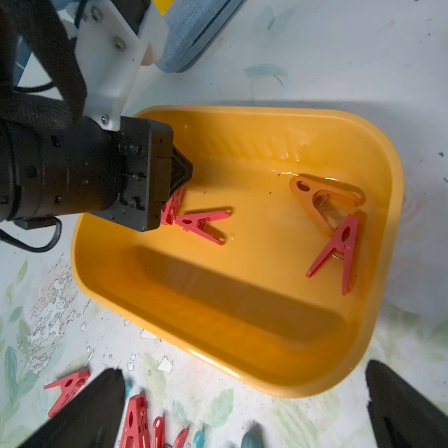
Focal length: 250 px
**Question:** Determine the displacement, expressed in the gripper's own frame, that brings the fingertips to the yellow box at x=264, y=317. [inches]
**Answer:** right: 0.8, then down: 2.7, then forward: 3.9

